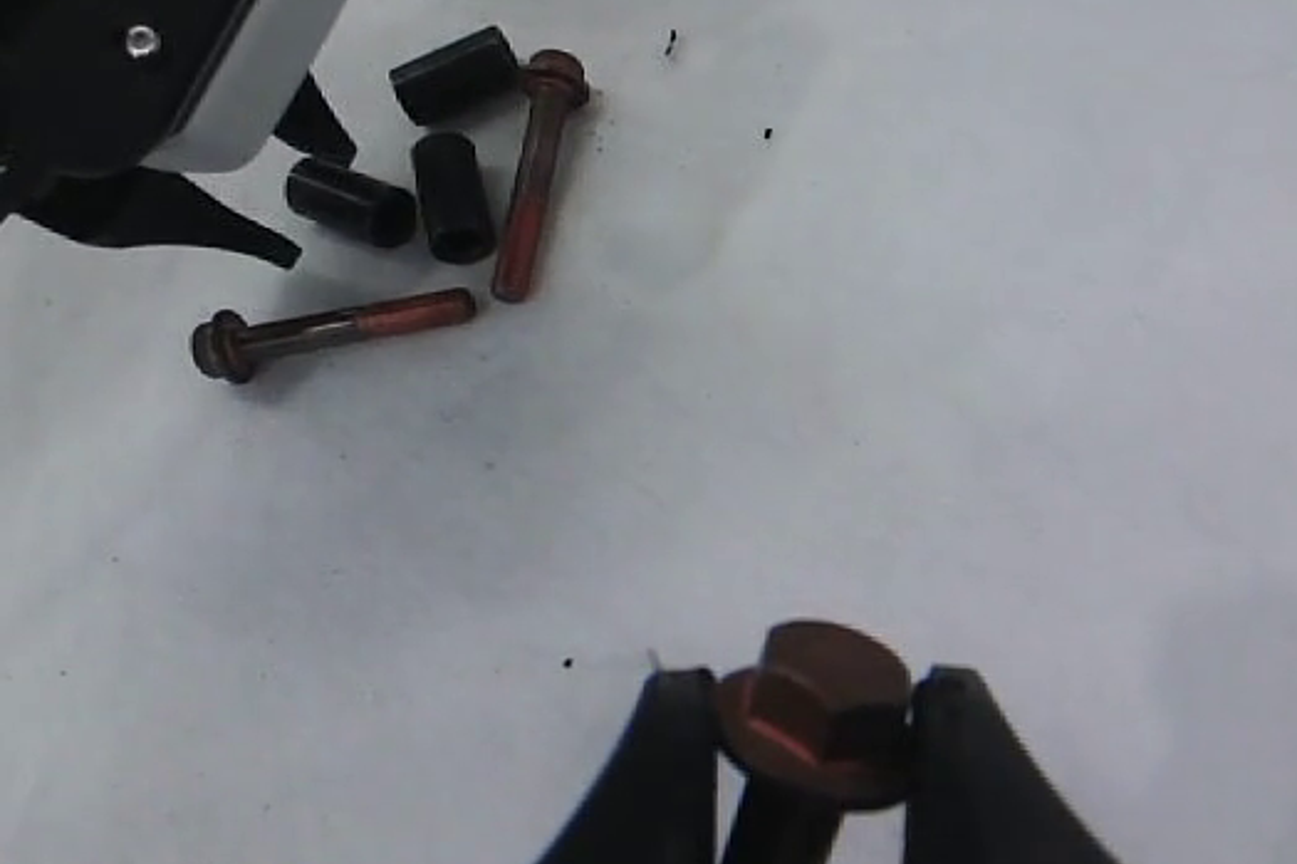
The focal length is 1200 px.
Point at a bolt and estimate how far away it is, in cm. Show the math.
Position in the image: (228, 347)
Edge pixels: (191, 350), (438, 328)
Span in the image = sqrt((438 - 191)**2 + (350 - 328)**2) = 248 px
True span ~ 6.5 cm
Depth = focal length * true span / span in the image = 1200 * 6.5 / 248 = 31.5 cm
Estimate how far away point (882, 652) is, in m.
0.11
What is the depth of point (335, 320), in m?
0.32
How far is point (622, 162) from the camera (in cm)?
33.7
